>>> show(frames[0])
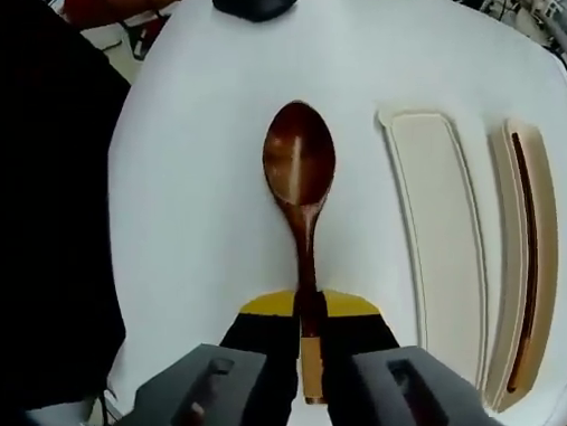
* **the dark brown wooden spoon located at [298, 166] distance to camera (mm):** 126
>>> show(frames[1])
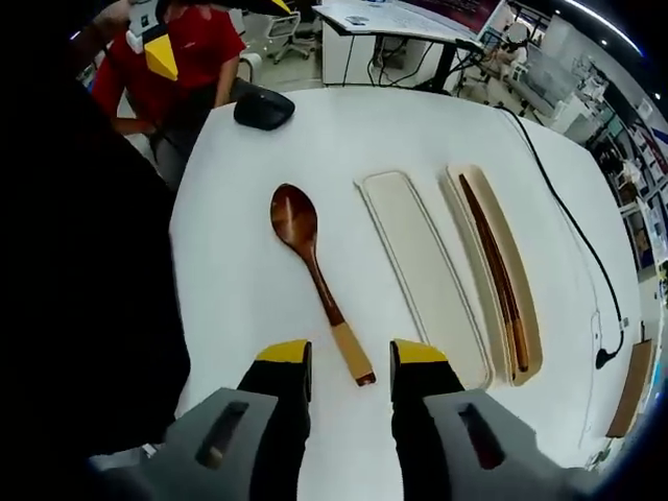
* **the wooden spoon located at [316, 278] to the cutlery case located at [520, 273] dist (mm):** 201
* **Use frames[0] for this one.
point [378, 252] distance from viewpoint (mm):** 125
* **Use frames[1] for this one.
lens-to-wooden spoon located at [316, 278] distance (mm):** 176
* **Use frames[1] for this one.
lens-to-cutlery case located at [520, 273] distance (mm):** 173
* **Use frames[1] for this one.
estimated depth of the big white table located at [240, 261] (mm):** 182
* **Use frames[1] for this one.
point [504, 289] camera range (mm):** 173
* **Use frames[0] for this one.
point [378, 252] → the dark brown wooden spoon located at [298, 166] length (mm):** 66
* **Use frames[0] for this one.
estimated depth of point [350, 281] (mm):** 125
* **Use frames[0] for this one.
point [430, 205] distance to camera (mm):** 124
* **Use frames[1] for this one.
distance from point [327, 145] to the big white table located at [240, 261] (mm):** 160
